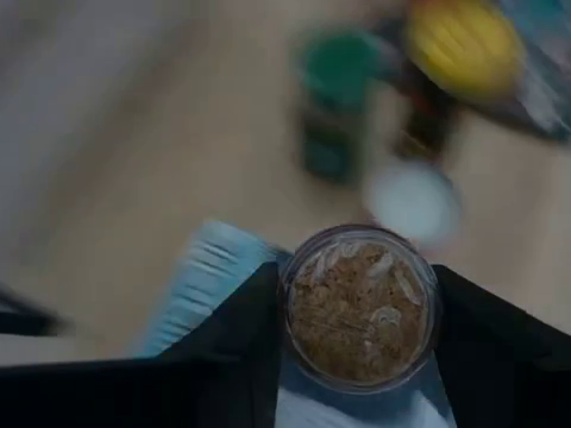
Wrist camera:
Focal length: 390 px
quick check: the spot at (x=76, y=62) or the brown jar seen at (x=359, y=307) closer to cam? brown jar seen at (x=359, y=307)
Please tell me whether the spot at (x=402, y=354) or the spot at (x=131, y=307) is farther from the camera. spot at (x=131, y=307)
Find the depth of the spot at (x=312, y=327). Measure in inches. Leave out the unit. 3.2
How far away from the viewer does the spot at (x=220, y=344) sit, in inches? Leave out the unit. 2.5
The spot at (x=100, y=205) is how far from the camera, in inches? Leave out the unit. 11.5
